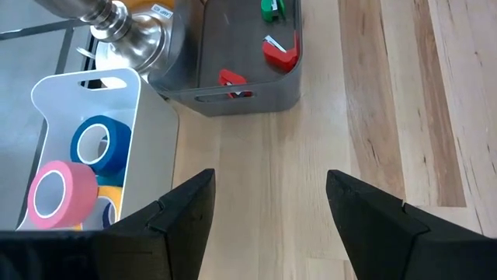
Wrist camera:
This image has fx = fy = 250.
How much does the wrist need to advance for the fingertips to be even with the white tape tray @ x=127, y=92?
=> 187 mm
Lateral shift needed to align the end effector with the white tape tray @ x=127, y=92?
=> left 149 mm
